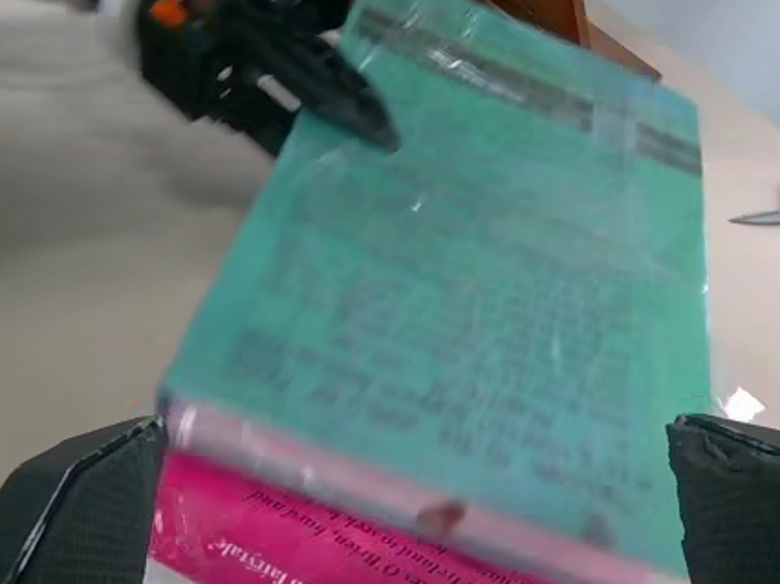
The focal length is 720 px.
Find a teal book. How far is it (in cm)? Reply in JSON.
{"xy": [458, 321], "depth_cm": 21.8}
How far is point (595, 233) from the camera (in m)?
0.258
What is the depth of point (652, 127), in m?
0.310
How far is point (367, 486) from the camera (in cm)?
19.0
